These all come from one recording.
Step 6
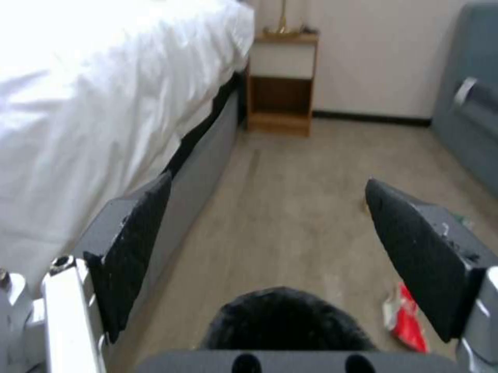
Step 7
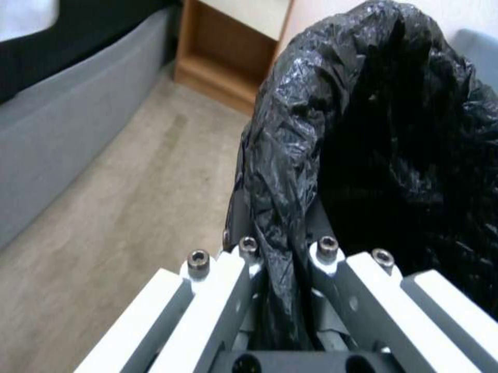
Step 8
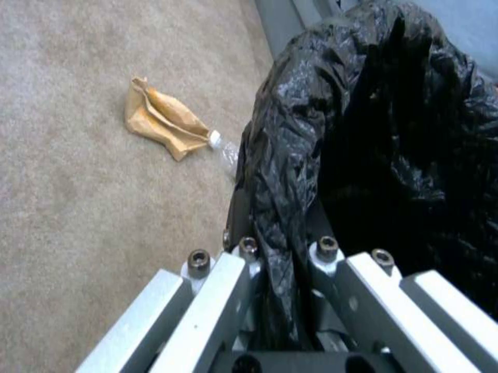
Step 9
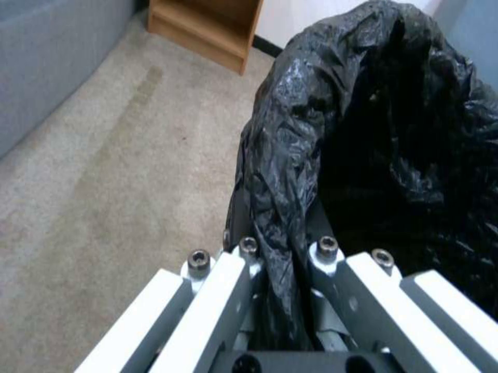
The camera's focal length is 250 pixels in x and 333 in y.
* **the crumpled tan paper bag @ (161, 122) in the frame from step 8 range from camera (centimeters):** 53.7
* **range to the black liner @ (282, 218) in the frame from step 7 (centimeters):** 9.8
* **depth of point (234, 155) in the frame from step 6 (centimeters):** 139.5
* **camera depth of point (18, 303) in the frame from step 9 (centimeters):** 35.7
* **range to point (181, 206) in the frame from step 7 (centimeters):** 66.9
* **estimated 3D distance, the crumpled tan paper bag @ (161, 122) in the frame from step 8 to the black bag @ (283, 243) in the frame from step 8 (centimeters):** 49.6
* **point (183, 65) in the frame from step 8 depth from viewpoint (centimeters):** 72.8
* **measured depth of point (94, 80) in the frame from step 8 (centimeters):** 52.9
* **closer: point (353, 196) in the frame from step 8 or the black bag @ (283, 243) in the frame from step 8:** black bag @ (283, 243) in the frame from step 8
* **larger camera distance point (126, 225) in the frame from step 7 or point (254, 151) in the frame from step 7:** point (126, 225) in the frame from step 7
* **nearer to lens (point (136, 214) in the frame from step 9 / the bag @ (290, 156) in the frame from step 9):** bag @ (290, 156) in the frame from step 9
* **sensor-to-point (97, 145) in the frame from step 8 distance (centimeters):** 46.9
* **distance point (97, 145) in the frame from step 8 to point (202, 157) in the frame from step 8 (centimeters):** 21.9
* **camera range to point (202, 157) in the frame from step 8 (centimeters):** 60.8
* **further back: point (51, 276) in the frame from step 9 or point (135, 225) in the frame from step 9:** point (135, 225) in the frame from step 9
